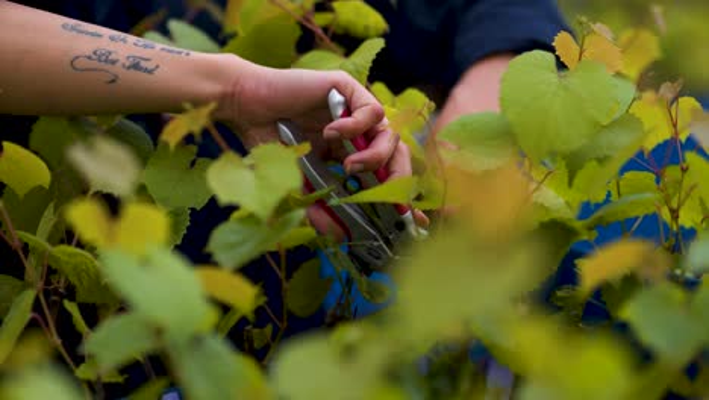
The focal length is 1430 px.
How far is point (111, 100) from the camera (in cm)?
139.7
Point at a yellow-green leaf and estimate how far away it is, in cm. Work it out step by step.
Pixel: (617, 262)
Opposite edges: (580, 275), (658, 250)
Size in the image = √((658 - 580)² + (275 - 250)²) = 82 px
Real size ≈ 5.3 cm
Distance = focal length · real size / size in the image = 1430 · 5.3 / 82 = 92.4 cm
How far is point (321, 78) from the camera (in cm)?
135.8
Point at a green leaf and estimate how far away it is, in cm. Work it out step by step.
Pixel: (556, 103)
Opposite edges: (502, 102), (617, 105)
Size in the image = √((617 - 502)² + (105 - 102)²) = 115 px
Real size ≈ 9.0 cm
Distance = focal length · real size / size in the image = 1430 · 9.0 / 115 = 111.9 cm
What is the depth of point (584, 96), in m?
1.126
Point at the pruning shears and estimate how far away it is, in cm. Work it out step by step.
Pixel: (350, 217)
Opposite edges: (291, 121), (393, 258)
Size in the image = √((393 - 291)² + (258 - 121)²) = 171 px
Real size ≈ 15.8 cm
Distance = focal length · real size / size in the image = 1430 · 15.8 / 171 = 132.1 cm
